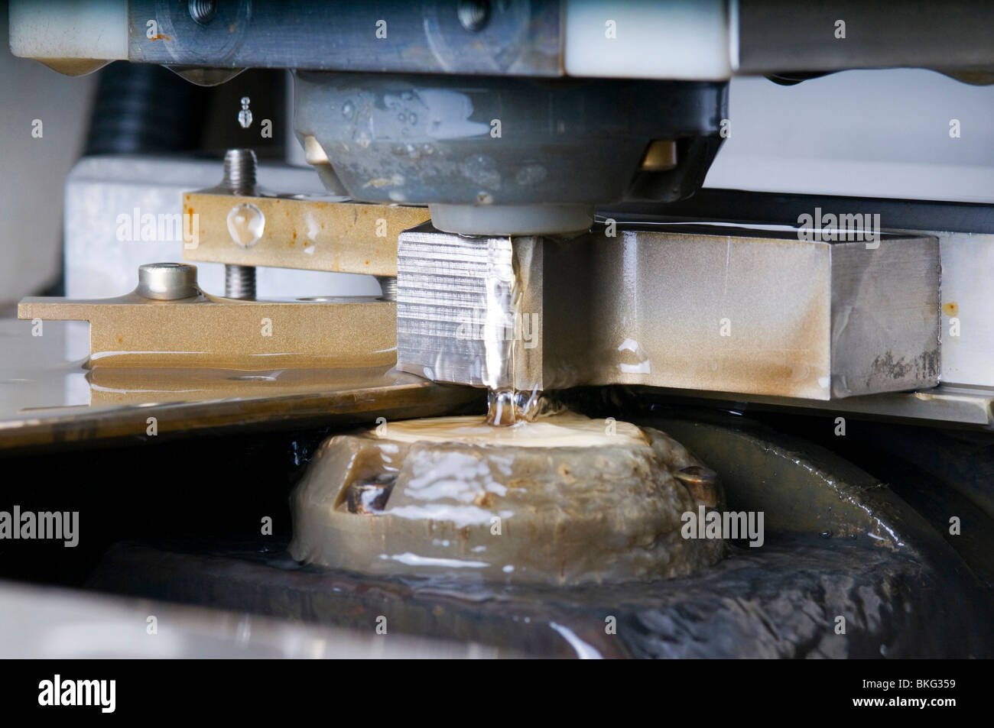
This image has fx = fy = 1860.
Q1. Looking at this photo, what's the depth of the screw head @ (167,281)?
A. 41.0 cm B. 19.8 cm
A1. A

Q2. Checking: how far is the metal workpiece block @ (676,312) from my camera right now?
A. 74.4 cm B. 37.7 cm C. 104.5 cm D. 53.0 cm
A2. B

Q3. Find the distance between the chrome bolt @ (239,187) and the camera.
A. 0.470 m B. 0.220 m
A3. A

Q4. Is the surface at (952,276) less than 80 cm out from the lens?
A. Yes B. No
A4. A

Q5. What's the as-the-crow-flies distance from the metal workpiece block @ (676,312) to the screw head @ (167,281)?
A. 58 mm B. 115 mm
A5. B

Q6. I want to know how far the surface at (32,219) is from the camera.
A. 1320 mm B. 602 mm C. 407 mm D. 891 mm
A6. B

